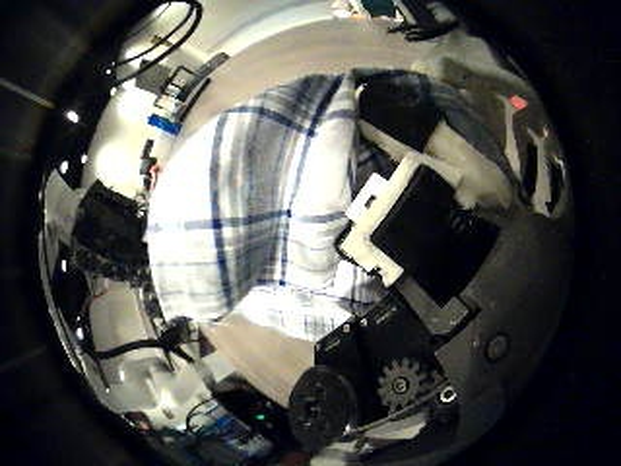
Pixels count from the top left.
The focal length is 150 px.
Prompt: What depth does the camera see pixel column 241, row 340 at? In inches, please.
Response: Looks like 9.6 inches.

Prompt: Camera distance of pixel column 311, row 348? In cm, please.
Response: 18.0 centimetres, roughly.

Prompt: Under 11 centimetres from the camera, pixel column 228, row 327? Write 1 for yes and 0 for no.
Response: 0

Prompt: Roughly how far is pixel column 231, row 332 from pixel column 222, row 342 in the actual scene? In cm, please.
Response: It's about 7.9 centimetres.

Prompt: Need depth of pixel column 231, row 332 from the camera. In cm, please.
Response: Pixel column 231, row 332 sits about 25.7 centimetres away.

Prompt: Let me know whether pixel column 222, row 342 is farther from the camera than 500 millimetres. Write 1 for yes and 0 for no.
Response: 0

